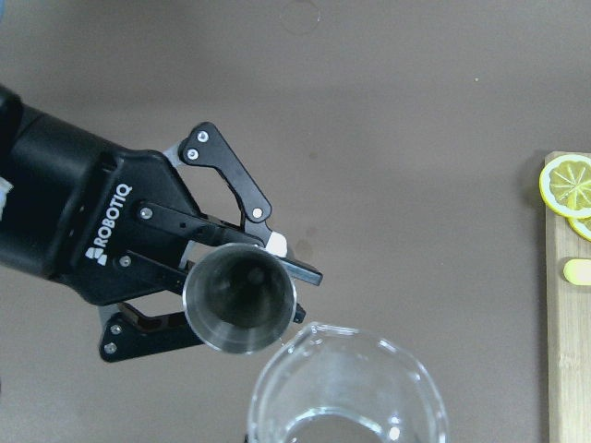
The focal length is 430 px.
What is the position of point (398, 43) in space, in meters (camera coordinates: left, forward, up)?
(-0.103, 0.432, 0.179)

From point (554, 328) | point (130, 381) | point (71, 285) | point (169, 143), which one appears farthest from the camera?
point (169, 143)

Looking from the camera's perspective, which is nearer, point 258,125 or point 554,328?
point 554,328

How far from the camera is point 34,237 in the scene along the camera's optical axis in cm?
17.2

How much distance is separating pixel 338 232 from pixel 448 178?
116mm

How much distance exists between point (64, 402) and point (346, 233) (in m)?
0.302

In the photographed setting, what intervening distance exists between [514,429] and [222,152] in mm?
345

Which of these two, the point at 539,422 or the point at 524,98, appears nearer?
the point at 539,422

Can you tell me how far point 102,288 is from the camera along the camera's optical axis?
0.191 metres

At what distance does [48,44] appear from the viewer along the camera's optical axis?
1.498 feet

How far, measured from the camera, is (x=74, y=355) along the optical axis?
39.6 centimetres

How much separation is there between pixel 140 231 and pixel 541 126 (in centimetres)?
38.4

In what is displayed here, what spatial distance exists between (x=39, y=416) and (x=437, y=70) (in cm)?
49.9

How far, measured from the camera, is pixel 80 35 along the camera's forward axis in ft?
1.496

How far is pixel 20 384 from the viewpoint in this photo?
1.292ft

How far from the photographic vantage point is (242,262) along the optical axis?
0.200m

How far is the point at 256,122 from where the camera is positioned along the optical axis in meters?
0.426

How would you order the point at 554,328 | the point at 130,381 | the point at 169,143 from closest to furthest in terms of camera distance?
1. the point at 554,328
2. the point at 130,381
3. the point at 169,143

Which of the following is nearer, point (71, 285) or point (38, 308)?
point (71, 285)

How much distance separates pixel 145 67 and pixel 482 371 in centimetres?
43.8

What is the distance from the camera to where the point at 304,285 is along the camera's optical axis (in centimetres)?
39.5

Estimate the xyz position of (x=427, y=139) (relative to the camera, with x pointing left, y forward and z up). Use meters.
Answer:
(-0.126, 0.412, 0.078)

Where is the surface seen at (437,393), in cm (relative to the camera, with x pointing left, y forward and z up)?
(-12.2, 37.0, -15.1)
